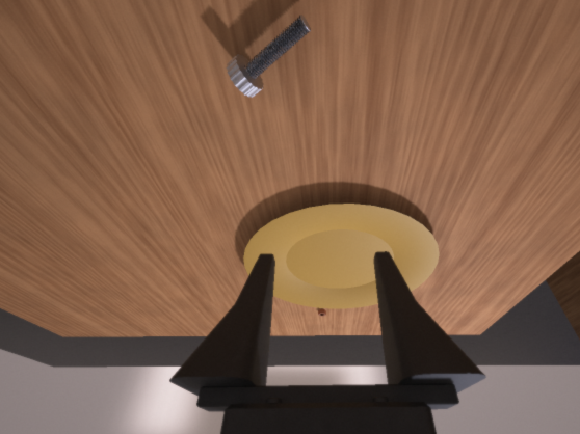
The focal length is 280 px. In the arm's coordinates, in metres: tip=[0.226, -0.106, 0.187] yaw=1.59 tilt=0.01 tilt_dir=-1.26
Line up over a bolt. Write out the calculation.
Bolt: at (252, 70)
Where the gripper would land: (323, 118)
Offset right in the image ~ -0.044 m
Offset up in the image ~ 0.043 m
Image right, in the arm's axes = (cos(yaw), sin(yaw)) = (cos(1.59), sin(1.59)) = (-0.019, 1.000)
Image up, in the arm's axes = (-sin(yaw), cos(yaw)) = (-1.000, -0.019)
Move = offset right * image right + offset up * image up = -0.044 * (-0.019, 1.000) + 0.043 * (-1.000, -0.019) = (-0.042, -0.045) m
Goal = tip + move = (0.226, -0.106) + (-0.042, -0.045) = (0.184, -0.151) m
Distance to move = sqrt((-0.042)**2 + (-0.045)**2) = 0.062 m
Already lined up (within 0.02 m)? 0.062 >= 0.02, so no
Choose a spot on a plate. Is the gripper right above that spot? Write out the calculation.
Plate: at (341, 253)
Where the gripper would land: (323, 118)
Offset right in the image ~ 0.022 m
Offset up in the image ~ -0.180 m
Image right, in the arm's axes = (cos(yaw), sin(yaw)) = (cos(1.59), sin(1.59)) = (-0.019, 1.000)
Image up, in the arm's axes = (-sin(yaw), cos(yaw)) = (-1.000, -0.019)
Move = offset right * image right + offset up * image up = 0.022 * (-0.019, 1.000) + (-0.180) * (-1.000, -0.019) = (0.180, 0.025) m
Goal = tip + move = (0.226, -0.106) + (0.180, 0.025) = (0.406, -0.081) m
Distance to move = sqrt(0.180**2 + 0.025**2) = 0.182 m
Lined up (within 0.02 m)? 0.182 >= 0.02, so no
